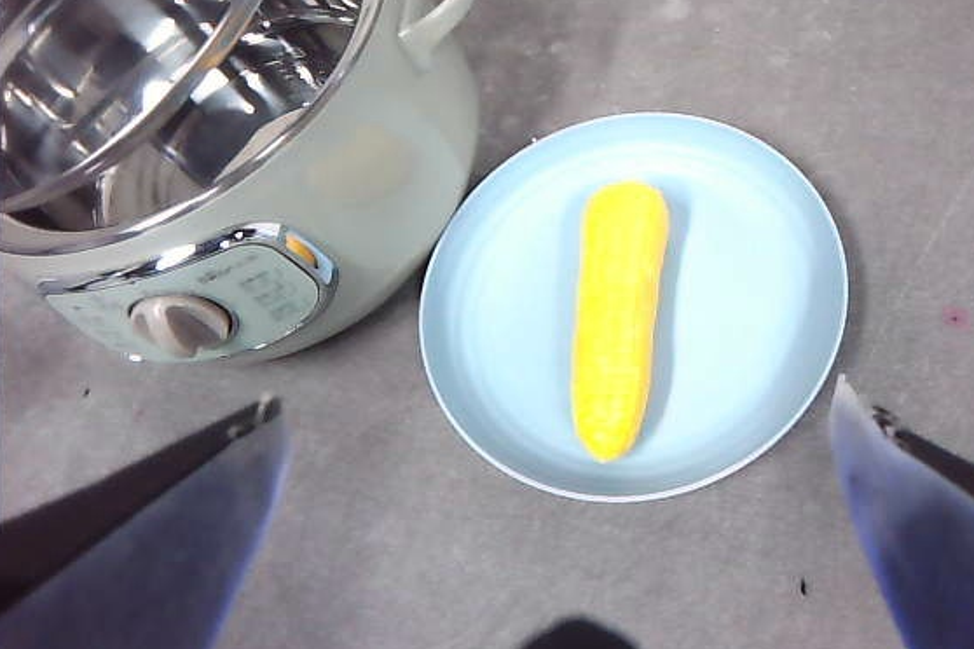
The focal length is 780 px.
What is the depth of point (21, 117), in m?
0.401
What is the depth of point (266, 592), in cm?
36.0
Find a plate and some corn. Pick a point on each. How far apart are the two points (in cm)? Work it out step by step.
Plate: at (751, 320), depth ≈ 36.4 cm
Corn: at (627, 211), depth ≈ 36.8 cm
Offset across the image ≈ 7.6 cm
Depth offset = 36.8 - 36.4 = 0.4 cm
Total distance = √(offset across the image² + depth offset²) = √(7.6² + 0.4²) = 7.6 cm
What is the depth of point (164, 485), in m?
0.095
